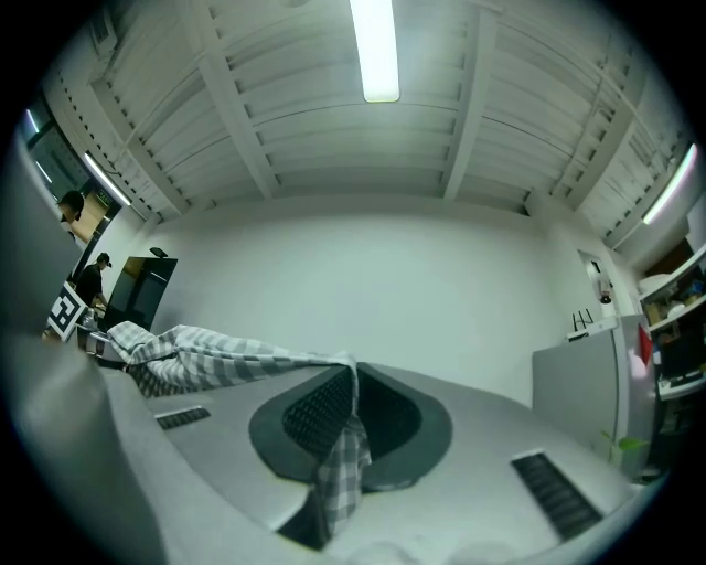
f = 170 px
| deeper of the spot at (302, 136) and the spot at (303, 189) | The spot at (303, 189). |
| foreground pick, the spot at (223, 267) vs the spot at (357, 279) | The spot at (357, 279). |
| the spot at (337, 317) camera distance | 869 mm. |
